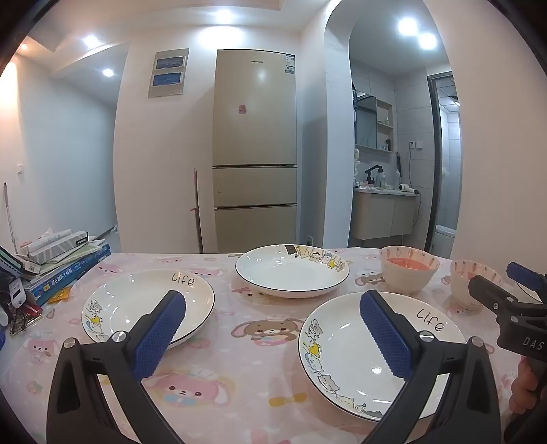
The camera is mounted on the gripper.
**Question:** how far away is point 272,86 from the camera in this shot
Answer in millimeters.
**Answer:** 1080 millimeters from the camera.

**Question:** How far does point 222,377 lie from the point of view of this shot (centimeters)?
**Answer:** Approximately 16.6 centimeters.

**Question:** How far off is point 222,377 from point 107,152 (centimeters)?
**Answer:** The distance is about 396.9 centimeters.

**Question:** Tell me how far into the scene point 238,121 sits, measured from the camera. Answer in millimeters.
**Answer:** 1094 millimeters.

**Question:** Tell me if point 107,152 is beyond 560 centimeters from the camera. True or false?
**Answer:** False.

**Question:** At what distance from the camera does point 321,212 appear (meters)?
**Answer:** Looks like 1.516 meters.

